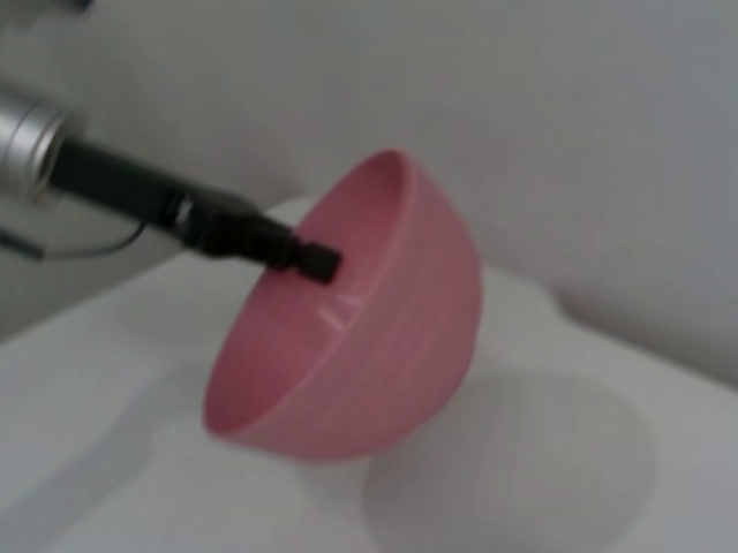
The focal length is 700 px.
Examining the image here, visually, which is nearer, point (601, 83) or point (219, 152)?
point (601, 83)

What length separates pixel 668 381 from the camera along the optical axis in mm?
412

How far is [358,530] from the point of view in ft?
1.22

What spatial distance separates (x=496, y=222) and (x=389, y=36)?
161 millimetres

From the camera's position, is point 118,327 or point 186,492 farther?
point 118,327

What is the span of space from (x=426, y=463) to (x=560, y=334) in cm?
13.9

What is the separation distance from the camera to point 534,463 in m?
0.38

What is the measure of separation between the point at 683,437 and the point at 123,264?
770 mm

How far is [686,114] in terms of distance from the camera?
1.191ft

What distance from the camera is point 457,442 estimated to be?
405 millimetres

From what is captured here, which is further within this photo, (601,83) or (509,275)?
(509,275)

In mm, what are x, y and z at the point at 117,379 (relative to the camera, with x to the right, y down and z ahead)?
(-211, 83, 572)

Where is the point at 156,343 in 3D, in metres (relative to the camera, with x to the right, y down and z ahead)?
(-0.191, 0.057, 0.607)

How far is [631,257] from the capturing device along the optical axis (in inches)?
17.48

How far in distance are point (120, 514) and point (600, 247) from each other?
0.35m

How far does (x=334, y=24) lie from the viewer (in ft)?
1.85

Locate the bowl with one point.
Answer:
(358,333)

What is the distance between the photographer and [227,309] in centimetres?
63.1
